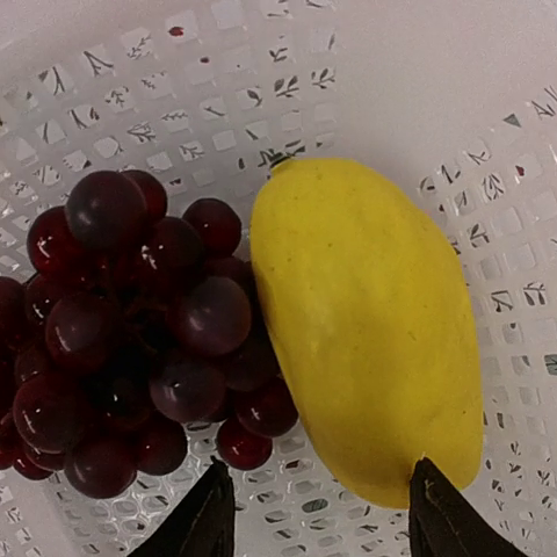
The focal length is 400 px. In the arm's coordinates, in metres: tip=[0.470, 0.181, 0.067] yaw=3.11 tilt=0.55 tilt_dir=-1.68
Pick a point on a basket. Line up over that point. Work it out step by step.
Basket: pixel (507, 113)
Where the gripper would land: (318, 468)
Error right in the image: about 0.044 m
Error up in the image: about 0.085 m
Image right, in the arm's axes = (cos(yaw), sin(yaw)) = (cos(3.11), sin(3.11)) = (-1.000, 0.032)
Image up, in the arm's axes = (-sin(yaw), cos(yaw)) = (-0.032, -1.000)
Move = error right * image right + error up * image up = 0.044 * (-1.000, 0.032) + 0.085 * (-0.032, -1.000) = (-0.047, -0.084) m
New position = tip + move = (0.470, 0.181) + (-0.047, -0.084) = (0.423, 0.097) m
Distance to move = sqrt((-0.047)^2 + (-0.084)^2) = 0.096 m
Lined up to begin with (within 0.02 m)? 0.096 >= 0.02, so no
